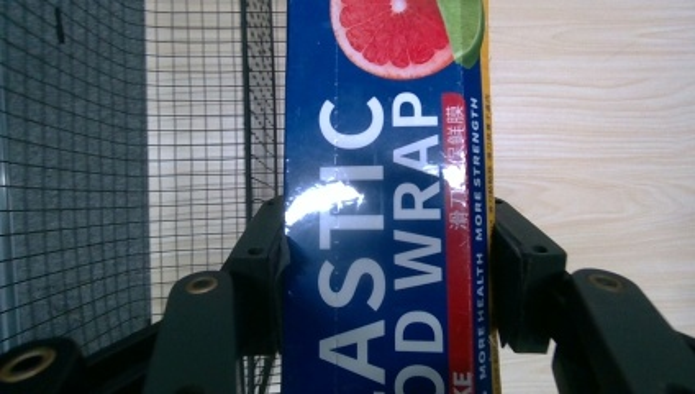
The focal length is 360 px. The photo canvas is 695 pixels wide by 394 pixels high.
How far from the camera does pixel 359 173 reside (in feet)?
0.268

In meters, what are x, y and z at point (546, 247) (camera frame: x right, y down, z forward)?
(0.041, 0.010, 0.073)

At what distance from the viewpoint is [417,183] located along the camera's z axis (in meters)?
0.080

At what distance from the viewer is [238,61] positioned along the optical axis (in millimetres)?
341

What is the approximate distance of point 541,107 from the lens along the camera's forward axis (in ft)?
1.211

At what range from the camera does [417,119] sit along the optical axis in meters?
0.082

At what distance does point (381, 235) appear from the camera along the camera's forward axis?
3.15 inches

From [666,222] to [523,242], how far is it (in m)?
0.434

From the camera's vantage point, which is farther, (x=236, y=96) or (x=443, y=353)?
(x=236, y=96)

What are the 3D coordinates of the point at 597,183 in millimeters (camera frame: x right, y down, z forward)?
(267, -14, 373)

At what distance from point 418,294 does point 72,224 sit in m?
1.014

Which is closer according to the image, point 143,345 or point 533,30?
point 143,345

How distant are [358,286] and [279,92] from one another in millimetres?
294

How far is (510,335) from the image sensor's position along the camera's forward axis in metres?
0.077

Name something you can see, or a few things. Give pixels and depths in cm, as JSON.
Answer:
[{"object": "long blue plastic wrap box", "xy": [386, 214], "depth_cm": 8.0}]

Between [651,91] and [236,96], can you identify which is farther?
[651,91]

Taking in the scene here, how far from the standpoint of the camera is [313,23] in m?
0.085

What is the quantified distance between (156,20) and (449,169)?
36.1 cm
